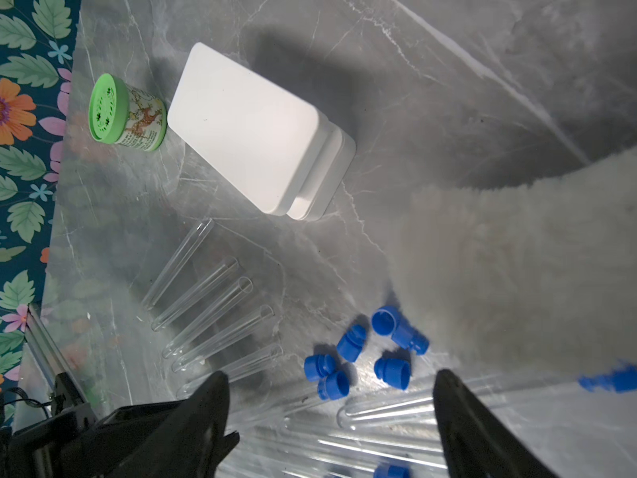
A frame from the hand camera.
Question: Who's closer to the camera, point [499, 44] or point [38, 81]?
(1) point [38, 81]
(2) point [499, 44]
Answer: 2

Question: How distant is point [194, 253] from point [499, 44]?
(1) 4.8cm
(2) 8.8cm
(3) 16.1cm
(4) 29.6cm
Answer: 4

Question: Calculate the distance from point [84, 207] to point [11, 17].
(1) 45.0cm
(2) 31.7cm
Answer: 2

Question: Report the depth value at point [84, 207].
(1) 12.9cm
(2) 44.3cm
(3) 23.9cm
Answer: 2

